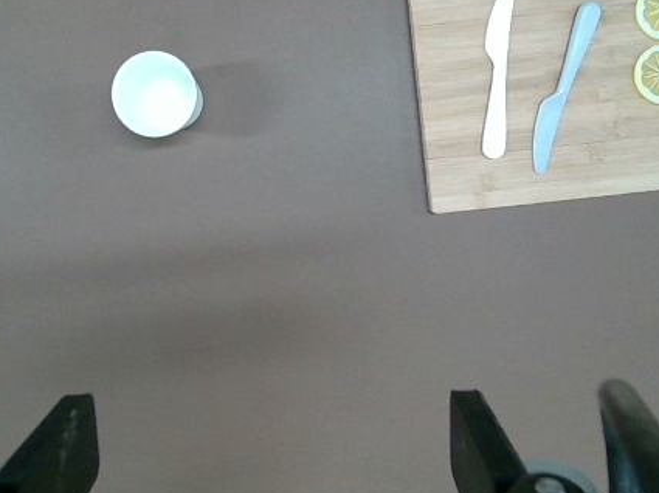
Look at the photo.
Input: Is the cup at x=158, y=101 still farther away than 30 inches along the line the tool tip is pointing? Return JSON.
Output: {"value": false}
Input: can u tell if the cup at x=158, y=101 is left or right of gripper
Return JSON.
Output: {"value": "left"}
